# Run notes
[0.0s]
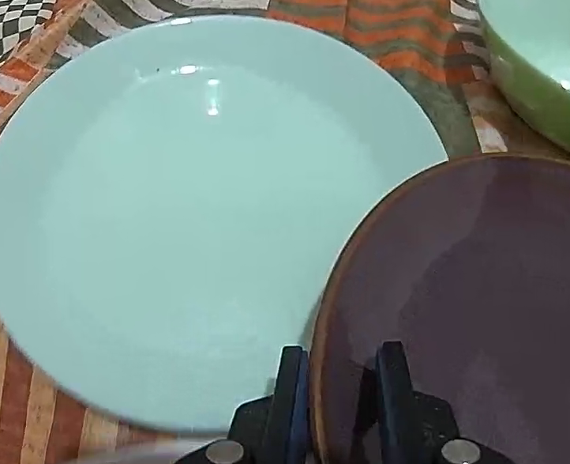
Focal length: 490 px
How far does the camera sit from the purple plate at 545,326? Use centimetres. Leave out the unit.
14
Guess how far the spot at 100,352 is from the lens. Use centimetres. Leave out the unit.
14
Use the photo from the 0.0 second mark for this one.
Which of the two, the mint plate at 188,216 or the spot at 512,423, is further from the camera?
mint plate at 188,216
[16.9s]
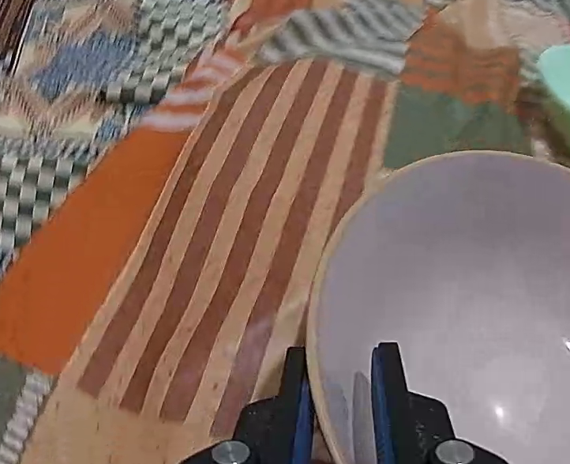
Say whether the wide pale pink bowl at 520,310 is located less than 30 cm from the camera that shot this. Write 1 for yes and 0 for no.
1
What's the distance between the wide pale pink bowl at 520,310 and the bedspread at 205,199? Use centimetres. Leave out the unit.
18
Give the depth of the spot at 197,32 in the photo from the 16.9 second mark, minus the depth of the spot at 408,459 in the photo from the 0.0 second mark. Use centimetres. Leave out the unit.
39
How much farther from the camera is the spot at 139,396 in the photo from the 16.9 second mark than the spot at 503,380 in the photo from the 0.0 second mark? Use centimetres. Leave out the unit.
8
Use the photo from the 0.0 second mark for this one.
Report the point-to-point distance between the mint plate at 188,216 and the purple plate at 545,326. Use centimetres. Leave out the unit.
13
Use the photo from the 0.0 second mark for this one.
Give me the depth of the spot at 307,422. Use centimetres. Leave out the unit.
11
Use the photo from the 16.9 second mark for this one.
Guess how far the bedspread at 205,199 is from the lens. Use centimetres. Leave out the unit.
28
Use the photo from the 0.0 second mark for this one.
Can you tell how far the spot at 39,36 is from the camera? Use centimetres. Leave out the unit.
24
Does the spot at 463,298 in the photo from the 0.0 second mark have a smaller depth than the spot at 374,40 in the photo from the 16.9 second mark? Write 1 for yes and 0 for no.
1
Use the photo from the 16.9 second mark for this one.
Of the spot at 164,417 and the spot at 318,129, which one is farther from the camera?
spot at 318,129
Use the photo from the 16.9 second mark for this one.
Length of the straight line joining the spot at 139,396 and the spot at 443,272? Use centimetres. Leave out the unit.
14
